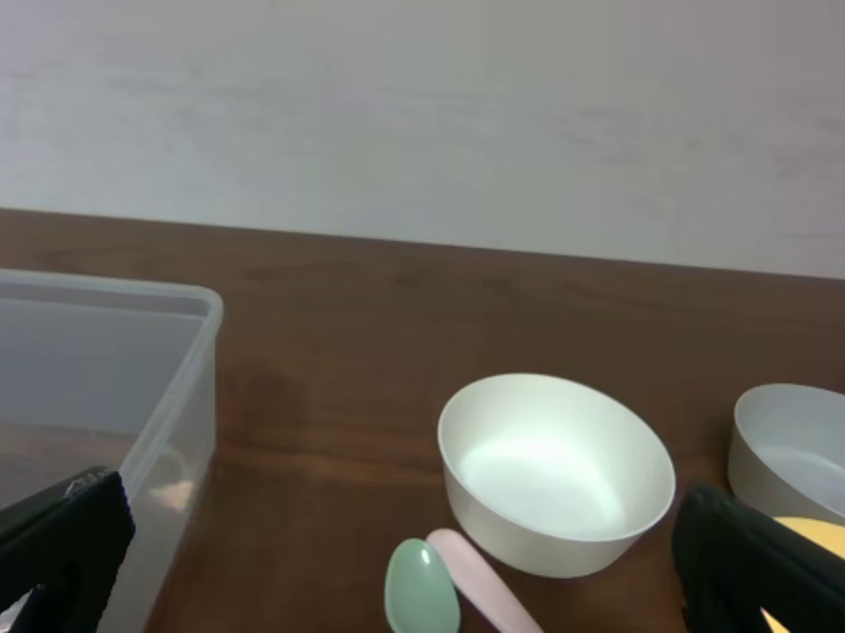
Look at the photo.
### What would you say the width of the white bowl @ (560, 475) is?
0.117 m

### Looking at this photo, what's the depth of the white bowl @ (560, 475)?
0.339 m

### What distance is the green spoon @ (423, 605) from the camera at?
0.257 m

